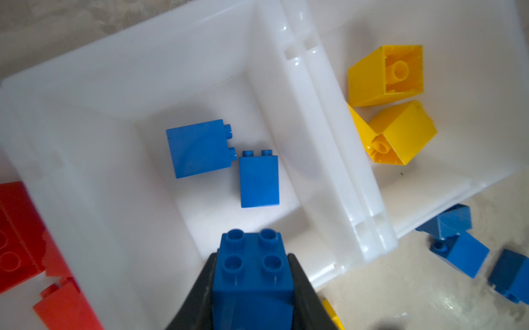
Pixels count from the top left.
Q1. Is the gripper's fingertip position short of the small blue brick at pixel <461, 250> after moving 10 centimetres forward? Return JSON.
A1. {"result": false}

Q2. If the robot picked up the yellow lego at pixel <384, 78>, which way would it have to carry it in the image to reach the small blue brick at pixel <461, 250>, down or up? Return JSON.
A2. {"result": "down"}

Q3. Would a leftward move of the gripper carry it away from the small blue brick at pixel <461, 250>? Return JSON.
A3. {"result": true}

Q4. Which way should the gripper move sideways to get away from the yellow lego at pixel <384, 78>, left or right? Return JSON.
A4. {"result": "left"}

